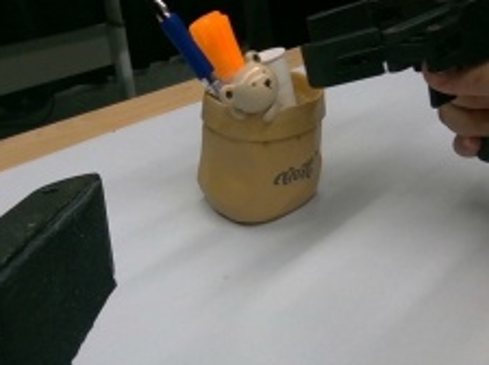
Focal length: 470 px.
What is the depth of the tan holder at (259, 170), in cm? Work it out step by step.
True size ≈ 7.3 cm
Edges: (202, 143), (317, 150)
Apparent size = √((317 - 202)² + (150 - 143)²) = 115 px
Distance from the camera = focal length · true size / apparent size = 470 · 7.3 / 115 = 29.8 cm
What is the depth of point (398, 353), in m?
0.23
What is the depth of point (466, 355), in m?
0.23
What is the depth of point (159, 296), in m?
0.26
